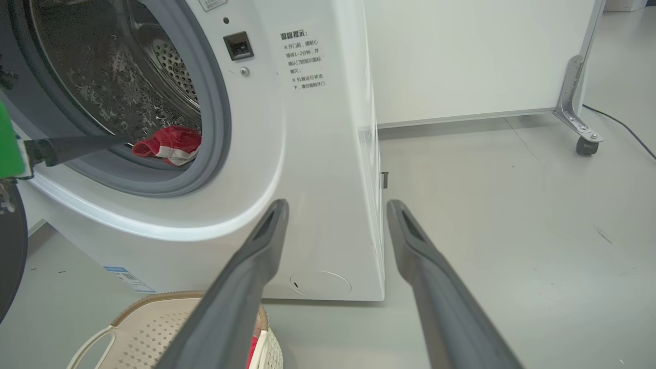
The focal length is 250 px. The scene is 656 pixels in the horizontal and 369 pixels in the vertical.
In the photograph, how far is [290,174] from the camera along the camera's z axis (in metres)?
0.280

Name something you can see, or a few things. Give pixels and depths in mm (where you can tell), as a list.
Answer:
- white panel [462,50]: 690 mm
- dark cable [637,138]
- caster [584,146]: 640 mm

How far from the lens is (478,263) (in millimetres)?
493

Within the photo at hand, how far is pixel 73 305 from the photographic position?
631 mm

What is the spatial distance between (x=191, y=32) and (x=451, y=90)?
76.6 cm

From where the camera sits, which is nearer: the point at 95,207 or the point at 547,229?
the point at 95,207

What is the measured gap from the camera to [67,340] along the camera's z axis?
1.808 ft

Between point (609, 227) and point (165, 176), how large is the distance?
0.814 meters

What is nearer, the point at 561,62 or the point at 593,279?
the point at 593,279

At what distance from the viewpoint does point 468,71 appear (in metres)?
0.719

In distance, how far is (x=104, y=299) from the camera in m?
0.626

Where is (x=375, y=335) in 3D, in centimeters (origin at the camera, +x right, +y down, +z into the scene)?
(8.3, 22.6, 43.4)

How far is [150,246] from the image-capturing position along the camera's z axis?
41.7cm

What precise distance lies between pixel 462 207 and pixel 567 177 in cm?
28.1

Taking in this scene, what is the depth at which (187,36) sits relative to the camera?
21.4 centimetres

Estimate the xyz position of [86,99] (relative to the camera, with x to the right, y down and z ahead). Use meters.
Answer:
(-0.394, -0.174, 0.392)

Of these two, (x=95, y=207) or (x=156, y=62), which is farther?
(x=156, y=62)

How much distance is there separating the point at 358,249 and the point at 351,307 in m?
0.186
